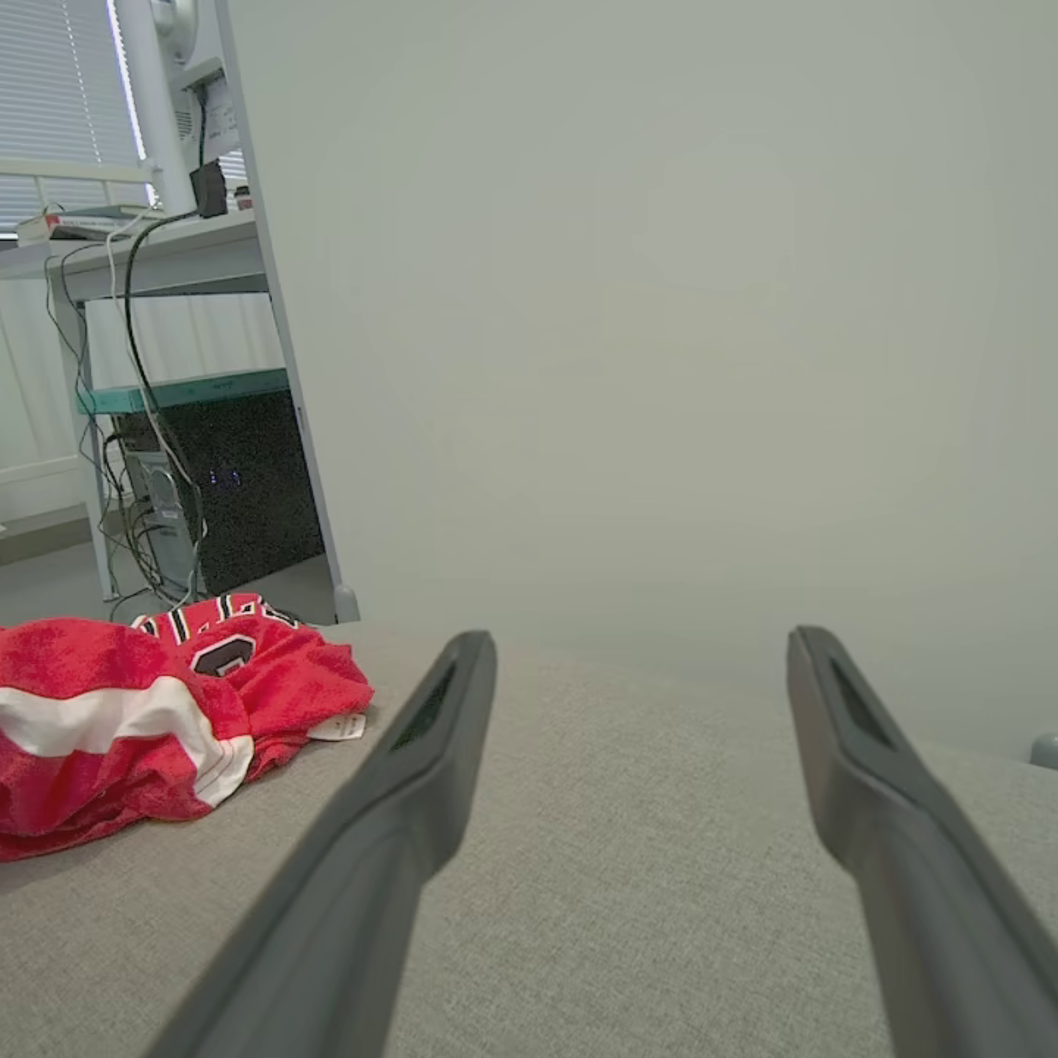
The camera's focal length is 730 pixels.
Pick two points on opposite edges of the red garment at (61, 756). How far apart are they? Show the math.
Real span ≈ 11.1 cm
Edge pixels: (15, 627), (92, 839)
Span in pixels = √((92 − 15)² + (839 − 627)²) = 226 px
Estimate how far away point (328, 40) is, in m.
0.794
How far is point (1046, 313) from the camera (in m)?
0.538
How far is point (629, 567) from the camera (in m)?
0.800
